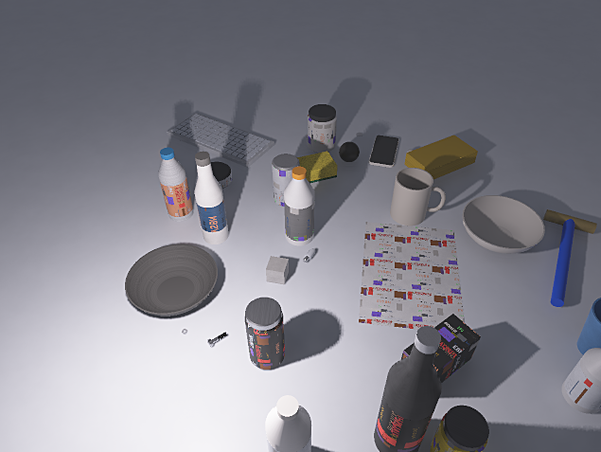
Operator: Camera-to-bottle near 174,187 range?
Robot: 1.13 m
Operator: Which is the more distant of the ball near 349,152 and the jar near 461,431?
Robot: The ball
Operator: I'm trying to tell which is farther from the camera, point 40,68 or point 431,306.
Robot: Point 40,68
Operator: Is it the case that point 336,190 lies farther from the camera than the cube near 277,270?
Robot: Yes
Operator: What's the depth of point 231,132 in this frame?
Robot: 1.45 m
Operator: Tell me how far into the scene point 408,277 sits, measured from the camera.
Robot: 1.07 m
